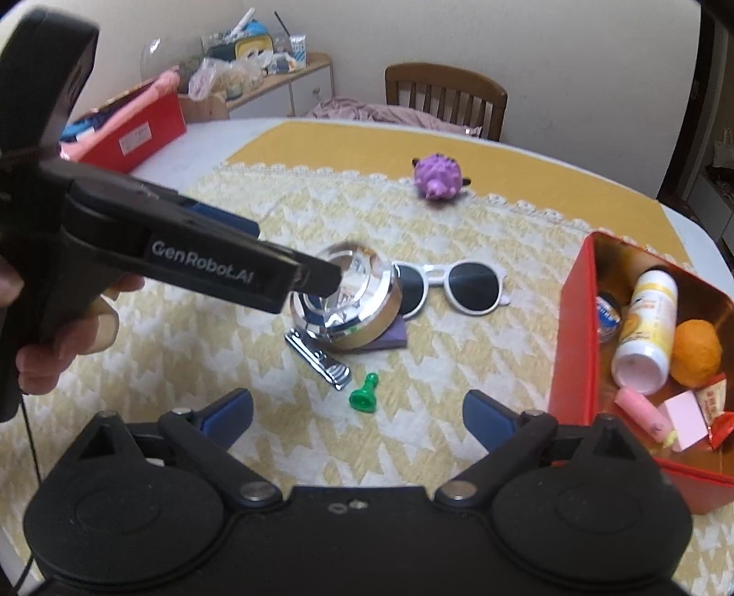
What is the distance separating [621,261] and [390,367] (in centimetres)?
21.6

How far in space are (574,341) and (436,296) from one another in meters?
0.113

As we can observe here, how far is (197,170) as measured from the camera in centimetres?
45.7

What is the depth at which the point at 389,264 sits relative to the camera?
0.218 metres

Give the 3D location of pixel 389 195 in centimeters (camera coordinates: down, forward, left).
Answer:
(-12.9, 36.0, -3.3)

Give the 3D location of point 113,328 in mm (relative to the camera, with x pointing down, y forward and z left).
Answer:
(8, 141, 125)

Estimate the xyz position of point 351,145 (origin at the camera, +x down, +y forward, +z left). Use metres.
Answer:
(-0.243, 0.453, 0.011)

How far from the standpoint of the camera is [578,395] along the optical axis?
151 millimetres

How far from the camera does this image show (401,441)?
191 mm

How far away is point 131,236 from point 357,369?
6.64 inches

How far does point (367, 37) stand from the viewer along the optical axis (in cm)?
88.0

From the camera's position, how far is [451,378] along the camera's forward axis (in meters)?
0.217

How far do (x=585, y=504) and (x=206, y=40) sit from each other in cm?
123.6

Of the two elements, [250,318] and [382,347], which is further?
[250,318]

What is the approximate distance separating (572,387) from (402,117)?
965 mm

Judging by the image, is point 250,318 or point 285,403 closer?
point 285,403

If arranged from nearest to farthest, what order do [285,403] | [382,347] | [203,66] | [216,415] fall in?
[216,415], [285,403], [382,347], [203,66]

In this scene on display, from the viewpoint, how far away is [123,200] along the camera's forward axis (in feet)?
0.261

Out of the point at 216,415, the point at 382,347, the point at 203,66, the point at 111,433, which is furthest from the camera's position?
the point at 203,66

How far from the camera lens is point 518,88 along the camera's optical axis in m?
0.848

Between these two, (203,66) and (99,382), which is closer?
(99,382)

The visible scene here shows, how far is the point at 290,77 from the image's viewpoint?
79.9 centimetres

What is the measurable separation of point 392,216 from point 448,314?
0.134 metres
